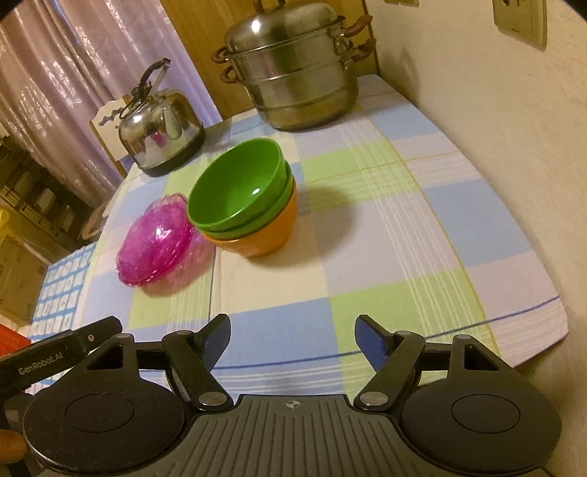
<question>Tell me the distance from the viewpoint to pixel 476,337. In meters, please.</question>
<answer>0.24 m.</answer>
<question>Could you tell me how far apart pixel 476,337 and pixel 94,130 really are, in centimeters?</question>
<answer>209 cm.</answer>
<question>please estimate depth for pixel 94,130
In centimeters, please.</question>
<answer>134 cm.</answer>
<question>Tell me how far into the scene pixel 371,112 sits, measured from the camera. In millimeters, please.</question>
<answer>547 mm.</answer>
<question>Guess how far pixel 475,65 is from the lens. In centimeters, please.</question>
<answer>26 cm.</answer>
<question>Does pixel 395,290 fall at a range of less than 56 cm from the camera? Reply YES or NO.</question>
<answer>YES.</answer>
